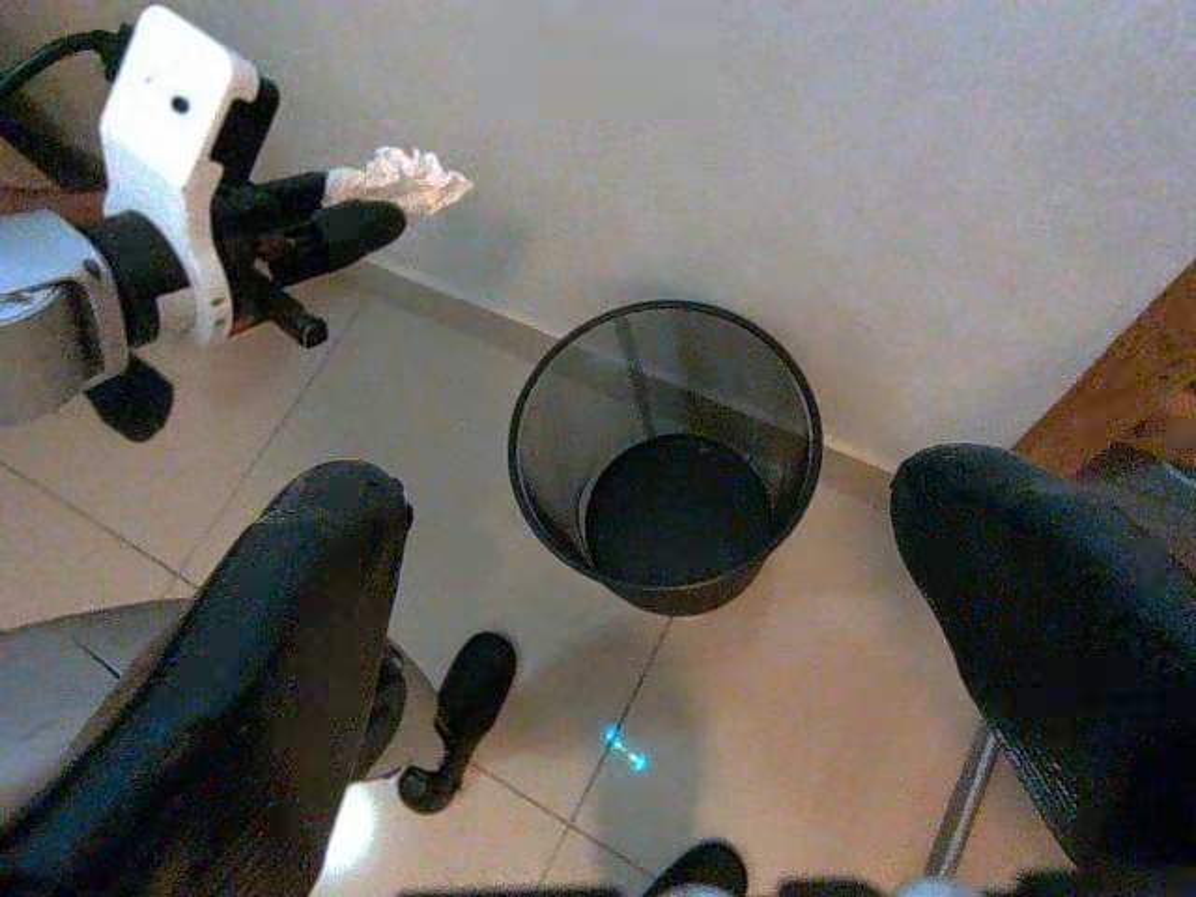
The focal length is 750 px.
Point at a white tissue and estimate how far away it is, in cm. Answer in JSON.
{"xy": [404, 178], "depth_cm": 35.5}
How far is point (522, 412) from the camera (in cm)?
63.7
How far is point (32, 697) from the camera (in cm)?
27.0
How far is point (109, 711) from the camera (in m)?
0.063
